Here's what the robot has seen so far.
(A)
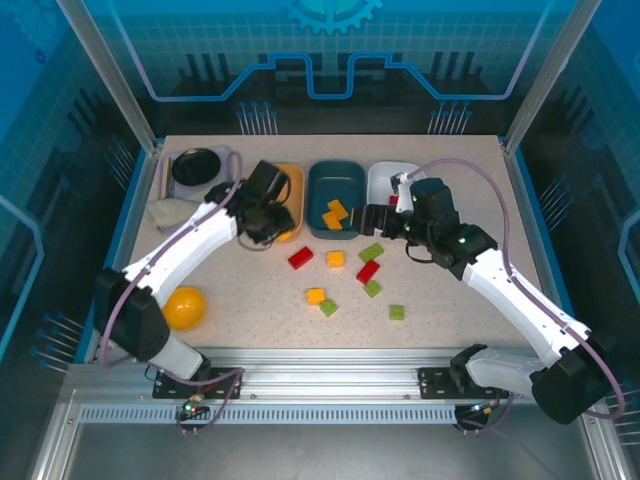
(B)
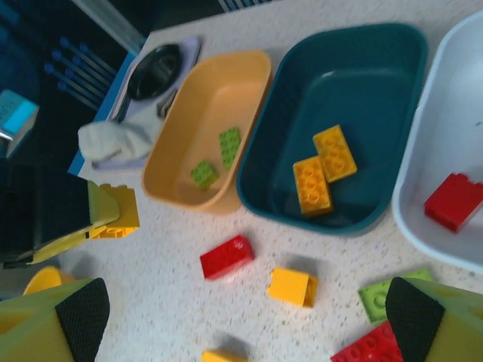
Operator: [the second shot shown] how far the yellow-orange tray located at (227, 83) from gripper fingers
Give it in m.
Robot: 0.445
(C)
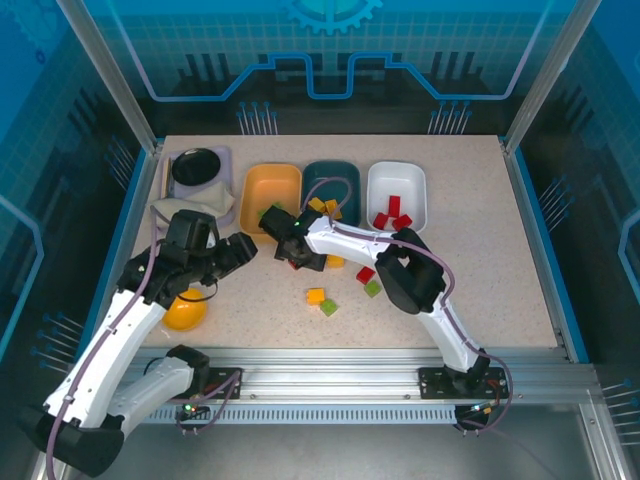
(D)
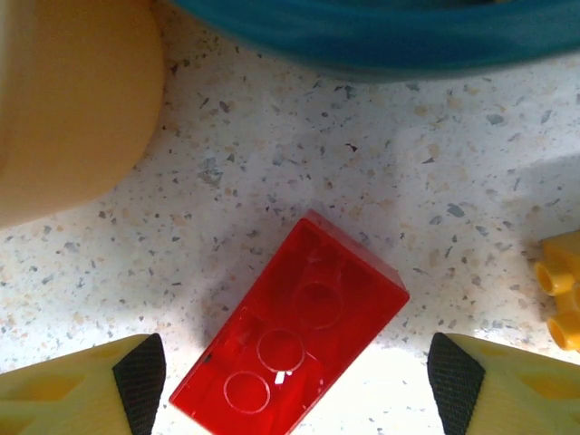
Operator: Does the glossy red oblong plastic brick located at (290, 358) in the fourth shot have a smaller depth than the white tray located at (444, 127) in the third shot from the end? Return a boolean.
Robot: True
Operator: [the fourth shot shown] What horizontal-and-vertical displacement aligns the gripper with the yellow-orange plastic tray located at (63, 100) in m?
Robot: left by 0.037, up by 0.065
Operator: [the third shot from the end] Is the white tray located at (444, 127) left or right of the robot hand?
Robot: right
